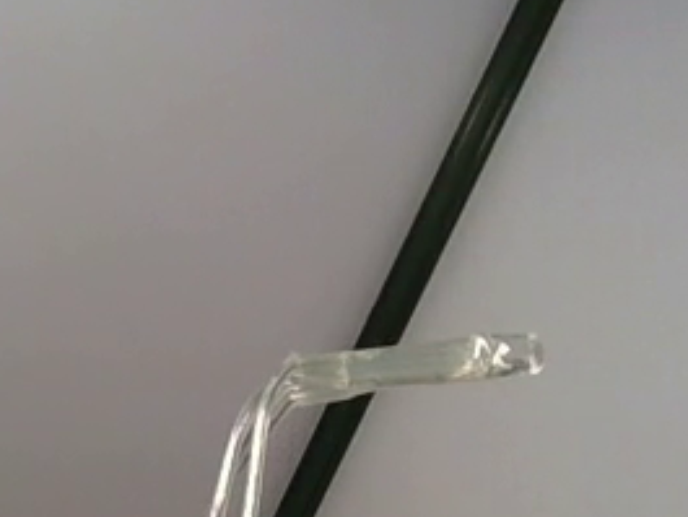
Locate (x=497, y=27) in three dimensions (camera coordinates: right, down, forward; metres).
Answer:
(0.138, -0.212, 1.006)

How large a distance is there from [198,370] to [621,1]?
0.499 m

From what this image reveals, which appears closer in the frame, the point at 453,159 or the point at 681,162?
the point at 681,162

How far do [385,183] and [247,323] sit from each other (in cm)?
18.6

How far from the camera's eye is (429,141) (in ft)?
3.307

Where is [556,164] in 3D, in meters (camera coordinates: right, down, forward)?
(0.186, -0.080, 0.956)

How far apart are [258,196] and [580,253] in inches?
11.09

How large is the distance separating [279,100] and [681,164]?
0.331m

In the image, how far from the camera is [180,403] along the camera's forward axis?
0.960 m

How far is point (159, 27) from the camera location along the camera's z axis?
82.8 centimetres

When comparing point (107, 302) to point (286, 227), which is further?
point (286, 227)

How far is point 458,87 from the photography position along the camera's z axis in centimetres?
100.4

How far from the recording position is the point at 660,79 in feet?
2.956

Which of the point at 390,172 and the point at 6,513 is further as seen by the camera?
the point at 390,172

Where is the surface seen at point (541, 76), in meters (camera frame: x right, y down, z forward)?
(0.179, -0.165, 1.006)

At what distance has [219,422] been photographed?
39.02 inches

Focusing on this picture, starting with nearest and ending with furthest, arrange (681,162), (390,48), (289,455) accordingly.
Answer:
(681,162), (390,48), (289,455)

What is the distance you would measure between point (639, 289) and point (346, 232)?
0.915ft

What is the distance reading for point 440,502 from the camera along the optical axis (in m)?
0.930

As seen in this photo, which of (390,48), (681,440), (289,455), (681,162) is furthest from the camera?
(289,455)

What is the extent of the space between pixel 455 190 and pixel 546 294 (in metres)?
0.152

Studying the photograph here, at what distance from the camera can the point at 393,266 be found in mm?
1035

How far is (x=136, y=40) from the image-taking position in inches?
32.36
